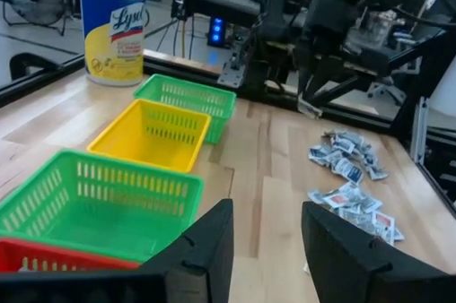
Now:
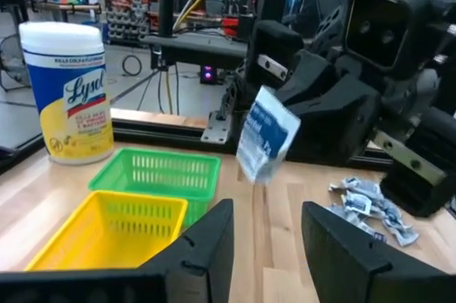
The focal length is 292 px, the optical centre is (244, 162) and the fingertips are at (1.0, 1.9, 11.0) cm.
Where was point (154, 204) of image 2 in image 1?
[184, 116]
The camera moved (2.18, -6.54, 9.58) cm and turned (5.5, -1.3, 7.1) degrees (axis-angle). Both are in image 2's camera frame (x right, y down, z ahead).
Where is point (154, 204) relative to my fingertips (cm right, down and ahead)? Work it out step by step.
Match in image 1: (184, 116)
Lens distortion: small
With the camera's turn undone = (184, 116) rotated by (-5.5, 1.3, -7.1) degrees = (188, 152)
Disparity in y = 152 - 204 = -52 px
Pixels from centre = 152 - 162 = -10 px
Depth = (focal length * move down - pixels from centre * move ahead) / disparity = (292 * (-6.54) - (-10) * 9.58) / (-52) = (-1909.68 - (-95.8)) / (-52) = -1813.88 / (-52) = 34.9 cm
Right of the camera = (x - centre x) * depth / focal length = (154 - 244) * 34.9 / 292 = -10.8 cm
Down from the camera = (y - centre y) * depth / focal length = (204 - 162) * 34.9 / 292 = 5.0 cm
From the fingertips = (right, down, depth) - fingertips = (-10.8, 5.0, 34.9) - (1.0, 1.9, 11.0) = (-11.8, 3.1, 23.9) cm
Would closing now pinch that exact spot? no
